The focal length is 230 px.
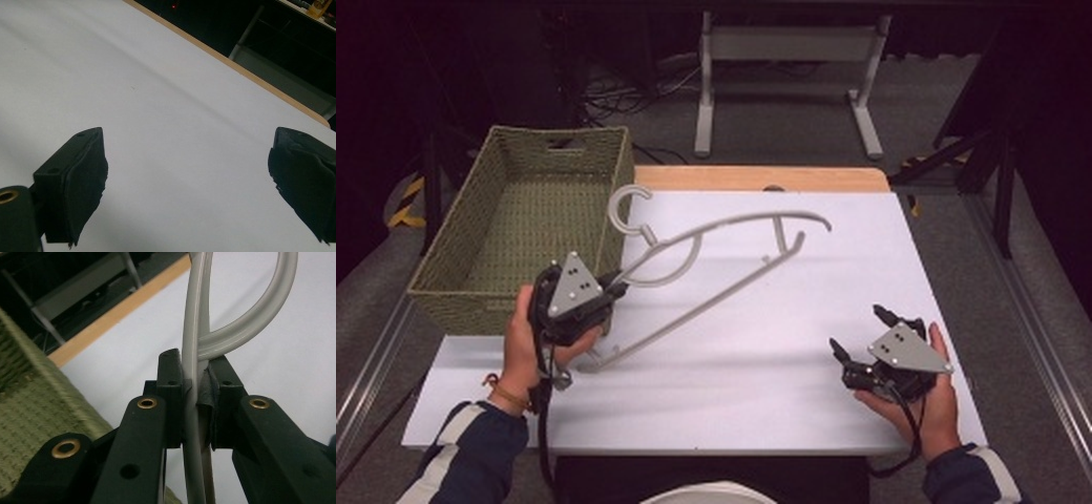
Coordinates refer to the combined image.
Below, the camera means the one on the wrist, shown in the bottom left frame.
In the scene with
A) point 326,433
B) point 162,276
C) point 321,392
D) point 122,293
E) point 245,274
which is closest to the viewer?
point 326,433

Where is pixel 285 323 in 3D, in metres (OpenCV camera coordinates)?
(0.162, -0.075, 0.308)

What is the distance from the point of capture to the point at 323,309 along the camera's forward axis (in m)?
0.305

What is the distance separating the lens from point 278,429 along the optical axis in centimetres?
6.4

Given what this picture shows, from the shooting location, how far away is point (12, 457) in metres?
0.291

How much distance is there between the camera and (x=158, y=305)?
1.438 feet

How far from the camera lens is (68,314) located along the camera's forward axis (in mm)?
1742

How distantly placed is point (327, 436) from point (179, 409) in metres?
0.185

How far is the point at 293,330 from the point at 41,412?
0.364 meters

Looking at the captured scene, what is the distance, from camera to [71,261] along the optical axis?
1520 millimetres

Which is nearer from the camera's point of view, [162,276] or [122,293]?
[162,276]

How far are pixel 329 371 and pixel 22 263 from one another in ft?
5.292

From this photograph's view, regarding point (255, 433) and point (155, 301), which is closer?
point (255, 433)

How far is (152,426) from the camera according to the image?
0.067m

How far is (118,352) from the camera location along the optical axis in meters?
0.376

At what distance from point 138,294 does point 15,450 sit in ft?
1.273

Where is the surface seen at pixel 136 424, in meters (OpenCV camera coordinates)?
(-0.009, 0.014, 0.068)
